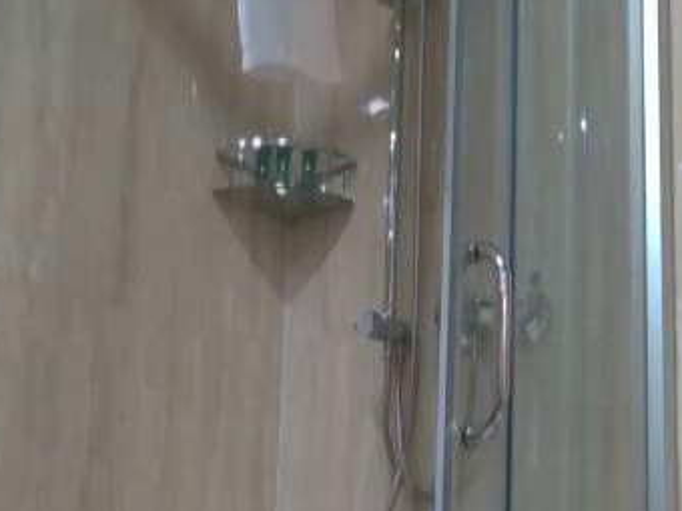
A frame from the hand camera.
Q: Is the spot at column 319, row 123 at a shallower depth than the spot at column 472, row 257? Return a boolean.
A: False
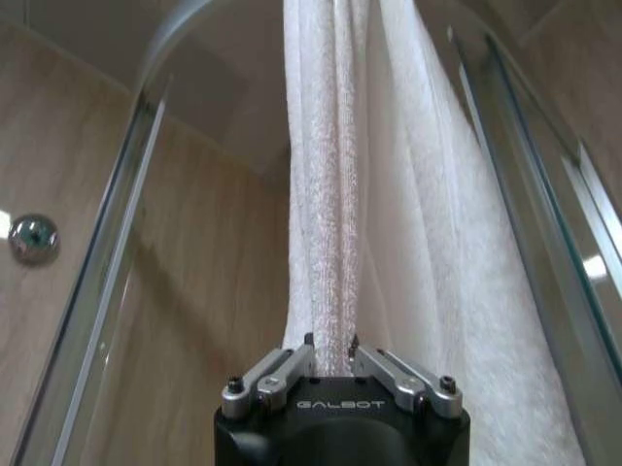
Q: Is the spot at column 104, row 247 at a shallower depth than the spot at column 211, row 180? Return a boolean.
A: True
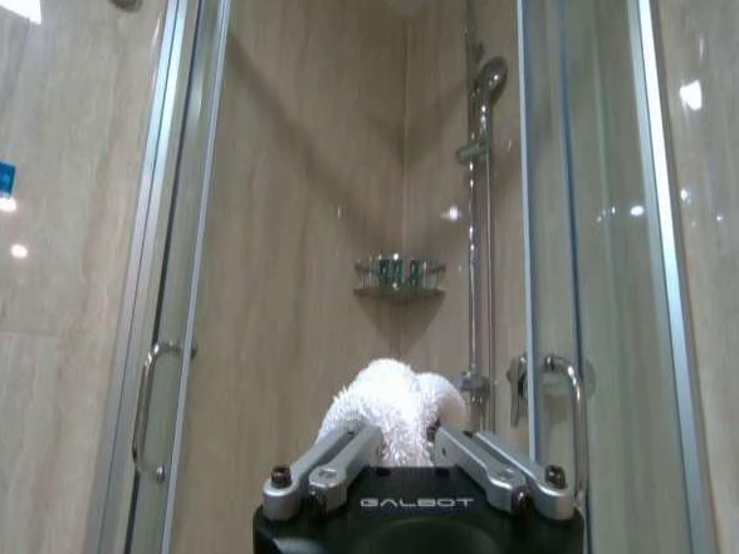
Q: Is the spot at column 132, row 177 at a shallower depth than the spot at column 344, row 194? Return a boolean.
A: True
